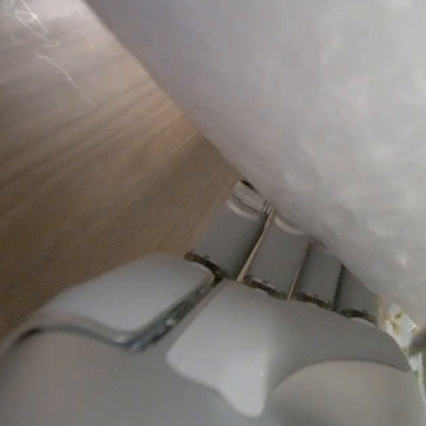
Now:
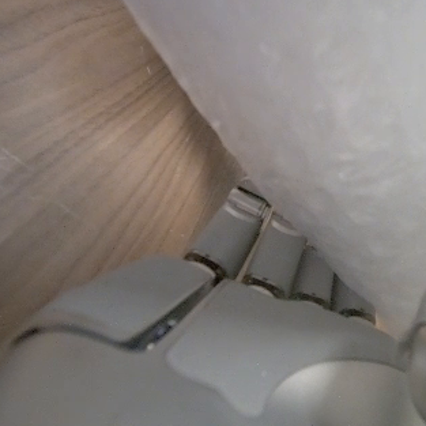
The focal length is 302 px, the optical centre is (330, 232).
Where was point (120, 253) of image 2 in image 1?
[107, 133]
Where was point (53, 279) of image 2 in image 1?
[37, 132]
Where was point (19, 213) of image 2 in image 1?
[23, 64]
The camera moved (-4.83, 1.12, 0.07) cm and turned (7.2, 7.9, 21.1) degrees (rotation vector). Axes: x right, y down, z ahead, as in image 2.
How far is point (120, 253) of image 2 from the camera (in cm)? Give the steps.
Same point in image 1: (107, 133)
Lens distortion: small, but non-square pixels can throw off triangulation
Estimated depth ≈ 15.3 cm
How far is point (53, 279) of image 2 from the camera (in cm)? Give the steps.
Same point in image 1: (37, 132)
Lens distortion: small, but non-square pixels can throw off triangulation
Estimated depth ≈ 12.3 cm
